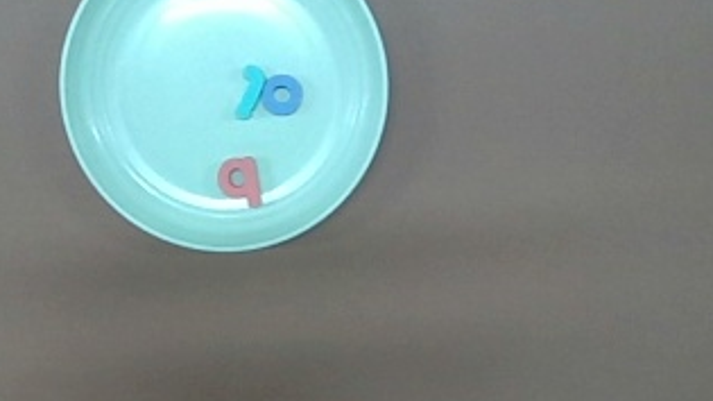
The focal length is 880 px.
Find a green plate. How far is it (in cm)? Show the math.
Pixel: (225, 69)
Opposite edges: (59, 86), (385, 86)
Apparent span = 385 - 59 = 326 px
Physical span ≈ 19.7 cm
Depth = focal length · physical span / apparent span = 880 · 19.7 / 326 = 53.2 cm
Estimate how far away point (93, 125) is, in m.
0.543
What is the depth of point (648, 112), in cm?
54.8
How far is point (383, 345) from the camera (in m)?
0.585
